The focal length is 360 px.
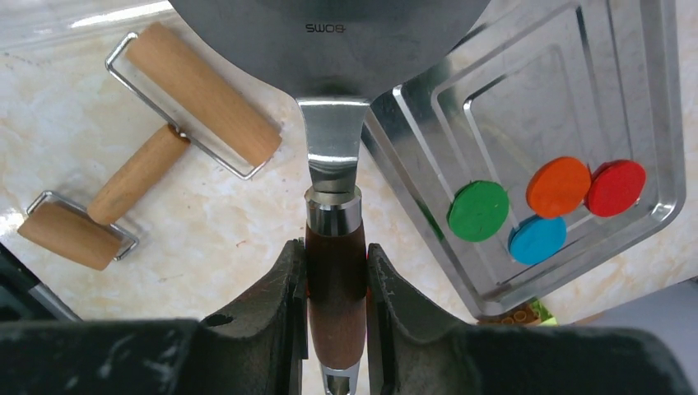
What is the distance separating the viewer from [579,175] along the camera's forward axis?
0.34 metres

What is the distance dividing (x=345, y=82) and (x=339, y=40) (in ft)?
0.04

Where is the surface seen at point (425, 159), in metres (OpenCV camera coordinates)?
(0.066, -0.035, 0.308)

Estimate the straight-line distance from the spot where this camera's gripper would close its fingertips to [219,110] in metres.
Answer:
0.14

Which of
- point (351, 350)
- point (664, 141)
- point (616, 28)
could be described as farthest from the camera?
point (664, 141)

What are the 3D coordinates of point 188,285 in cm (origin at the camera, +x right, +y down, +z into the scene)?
(-14.8, 7.8, 32.6)

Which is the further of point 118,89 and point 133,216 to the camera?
point 133,216

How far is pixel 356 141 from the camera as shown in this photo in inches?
4.46

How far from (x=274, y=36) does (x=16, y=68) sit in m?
0.23

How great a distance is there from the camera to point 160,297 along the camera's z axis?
1.072ft

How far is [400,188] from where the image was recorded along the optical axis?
0.31 m

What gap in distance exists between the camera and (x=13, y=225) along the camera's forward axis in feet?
0.89

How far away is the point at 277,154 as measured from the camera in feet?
0.93

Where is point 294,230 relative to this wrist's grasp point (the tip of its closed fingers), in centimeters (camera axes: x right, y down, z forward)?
(-4.5, 0.6, 17.0)

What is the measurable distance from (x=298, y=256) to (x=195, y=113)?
0.16m

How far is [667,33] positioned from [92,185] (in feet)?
1.54

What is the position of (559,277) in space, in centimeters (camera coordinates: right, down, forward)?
(24.1, 8.9, 40.4)

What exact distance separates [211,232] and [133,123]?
10.4 centimetres

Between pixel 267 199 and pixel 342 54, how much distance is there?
0.708 ft

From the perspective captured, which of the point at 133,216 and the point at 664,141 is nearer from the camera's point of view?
the point at 133,216

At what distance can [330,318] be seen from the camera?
131mm

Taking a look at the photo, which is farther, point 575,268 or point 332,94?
point 575,268

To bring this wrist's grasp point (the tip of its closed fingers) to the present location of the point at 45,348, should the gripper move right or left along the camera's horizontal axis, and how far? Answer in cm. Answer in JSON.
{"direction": "left", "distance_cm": 2.3}

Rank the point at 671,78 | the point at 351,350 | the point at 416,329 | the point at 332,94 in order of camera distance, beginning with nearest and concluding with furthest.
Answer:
the point at 416,329 → the point at 332,94 → the point at 351,350 → the point at 671,78

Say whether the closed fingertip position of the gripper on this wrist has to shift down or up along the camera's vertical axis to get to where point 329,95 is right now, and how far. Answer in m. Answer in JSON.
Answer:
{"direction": "up", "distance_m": 0.052}

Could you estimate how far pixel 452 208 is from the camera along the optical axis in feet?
1.10

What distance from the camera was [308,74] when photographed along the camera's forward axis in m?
0.10
